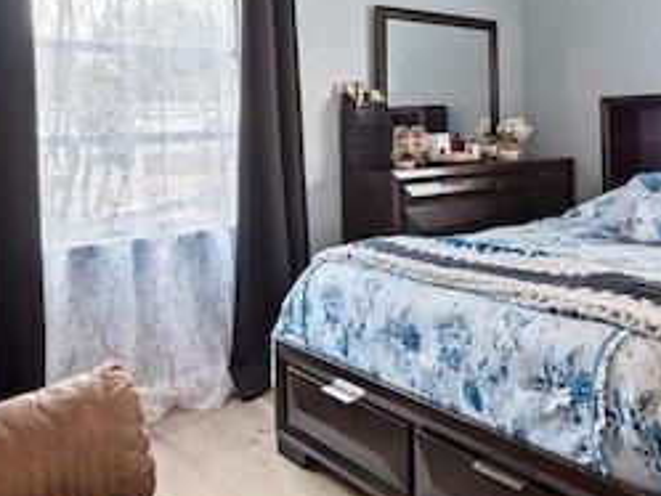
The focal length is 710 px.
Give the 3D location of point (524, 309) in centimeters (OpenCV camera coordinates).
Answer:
(55, 16, 196)

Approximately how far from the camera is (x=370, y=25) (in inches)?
154

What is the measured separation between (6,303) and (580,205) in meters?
2.95

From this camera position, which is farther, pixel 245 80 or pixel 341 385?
pixel 245 80

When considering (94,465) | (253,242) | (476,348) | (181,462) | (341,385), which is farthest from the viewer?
(253,242)

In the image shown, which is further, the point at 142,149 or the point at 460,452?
the point at 142,149

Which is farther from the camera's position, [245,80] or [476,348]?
[245,80]

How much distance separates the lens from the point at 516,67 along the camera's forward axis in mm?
4646

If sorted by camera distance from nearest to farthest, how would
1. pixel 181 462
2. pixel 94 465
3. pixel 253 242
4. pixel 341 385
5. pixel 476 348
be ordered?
pixel 94 465
pixel 476 348
pixel 341 385
pixel 181 462
pixel 253 242

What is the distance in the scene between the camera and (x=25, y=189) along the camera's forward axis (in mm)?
3030

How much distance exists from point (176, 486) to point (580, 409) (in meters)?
1.65

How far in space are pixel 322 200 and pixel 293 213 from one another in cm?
30

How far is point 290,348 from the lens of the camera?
9.32ft

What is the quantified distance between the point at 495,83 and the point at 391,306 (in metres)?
2.66

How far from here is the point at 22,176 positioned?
302cm

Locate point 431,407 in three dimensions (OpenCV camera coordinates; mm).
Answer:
(317, 458, 2190)

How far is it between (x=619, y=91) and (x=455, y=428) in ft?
9.14

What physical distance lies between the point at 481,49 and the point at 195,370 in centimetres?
258

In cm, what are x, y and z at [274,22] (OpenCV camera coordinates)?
(-27, -115, 351)

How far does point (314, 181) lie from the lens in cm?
387

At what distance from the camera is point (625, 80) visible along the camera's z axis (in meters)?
3.97

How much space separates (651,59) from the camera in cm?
381

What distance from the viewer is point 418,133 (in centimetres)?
409
